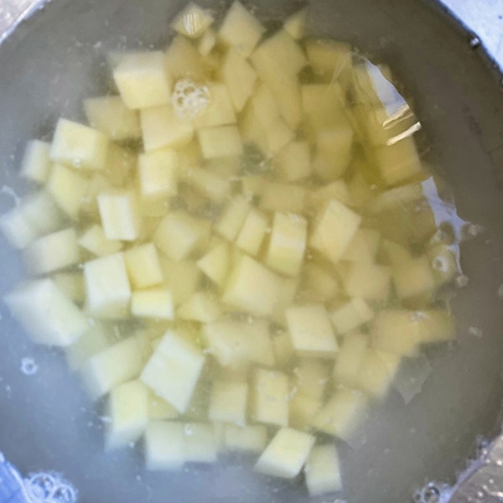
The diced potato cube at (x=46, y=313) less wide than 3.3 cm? yes
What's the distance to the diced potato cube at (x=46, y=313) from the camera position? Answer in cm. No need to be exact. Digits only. 28
